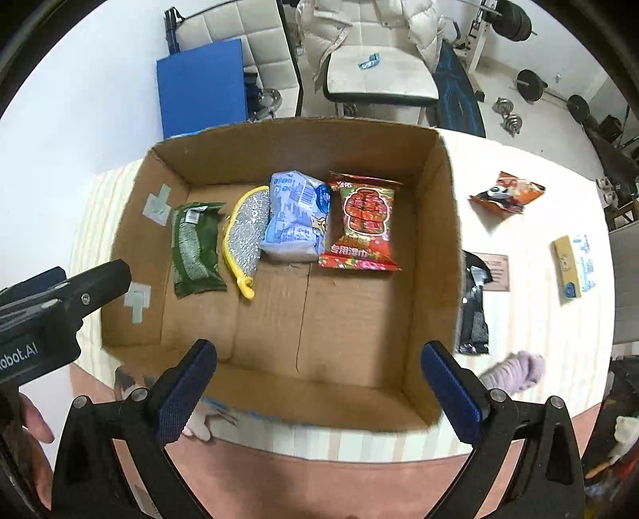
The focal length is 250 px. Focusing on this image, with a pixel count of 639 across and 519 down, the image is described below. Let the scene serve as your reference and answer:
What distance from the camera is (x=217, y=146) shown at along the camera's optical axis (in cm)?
23.6

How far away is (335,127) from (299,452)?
374mm

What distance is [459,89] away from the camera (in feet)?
3.065

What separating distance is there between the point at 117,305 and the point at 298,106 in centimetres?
80.7

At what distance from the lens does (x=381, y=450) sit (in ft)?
0.784

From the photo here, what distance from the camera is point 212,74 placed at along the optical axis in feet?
1.715

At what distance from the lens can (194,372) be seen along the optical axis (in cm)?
8.3

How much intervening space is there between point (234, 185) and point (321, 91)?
3.868 ft

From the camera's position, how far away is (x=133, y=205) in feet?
0.741

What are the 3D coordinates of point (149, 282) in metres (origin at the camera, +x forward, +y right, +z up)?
(0.267, -0.221, -0.016)

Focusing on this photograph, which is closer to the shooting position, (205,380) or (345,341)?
(205,380)

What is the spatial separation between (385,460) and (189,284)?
0.334m

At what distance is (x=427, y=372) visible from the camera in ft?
0.320

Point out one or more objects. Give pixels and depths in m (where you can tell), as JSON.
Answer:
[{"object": "orange pack", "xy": [505, 192], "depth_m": 0.231}, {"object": "black pack", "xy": [474, 314], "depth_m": 0.234}, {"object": "striped table", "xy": [532, 327]}]

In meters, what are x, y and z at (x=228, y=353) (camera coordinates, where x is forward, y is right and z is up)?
(0.273, -0.109, -0.102)

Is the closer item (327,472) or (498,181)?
(327,472)

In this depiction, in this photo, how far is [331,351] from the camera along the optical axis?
261 millimetres
